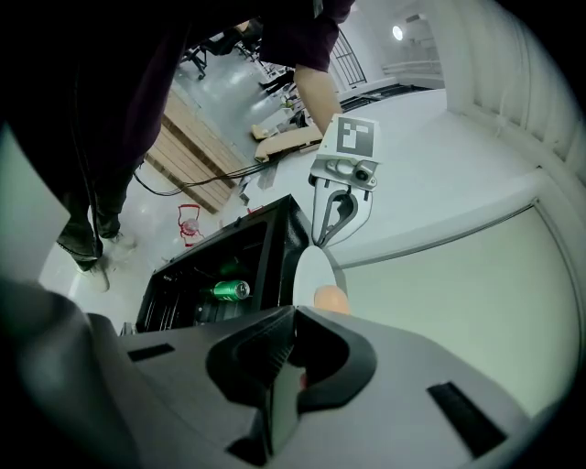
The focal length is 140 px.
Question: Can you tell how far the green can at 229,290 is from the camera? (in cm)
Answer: Its depth is about 37.9 centimetres.

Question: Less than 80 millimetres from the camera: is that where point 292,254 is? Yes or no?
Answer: No

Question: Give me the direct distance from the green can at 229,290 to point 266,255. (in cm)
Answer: It comes to 31.6 centimetres.

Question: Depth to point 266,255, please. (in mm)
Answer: I'd say 154 millimetres.

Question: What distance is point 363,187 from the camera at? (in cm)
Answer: About 18.6 centimetres.

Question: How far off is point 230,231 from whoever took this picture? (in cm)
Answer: 24.4 centimetres or so.

